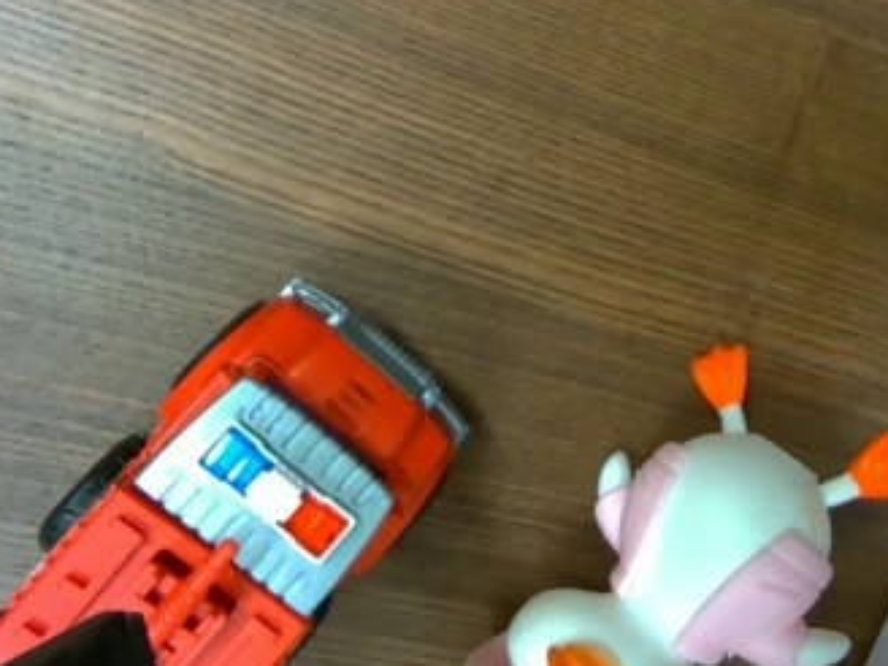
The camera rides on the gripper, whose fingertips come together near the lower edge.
How far does the hand need to go straight ahead to be even with the red toy truck at [231, 510]?
6 cm
lateral offset of the pink-and-white duck toy at [713, 521] from the gripper fingers?
3 cm right
Is the gripper currently to the right of the red toy truck at [231, 510], so that it must move left? Return a boolean.
true
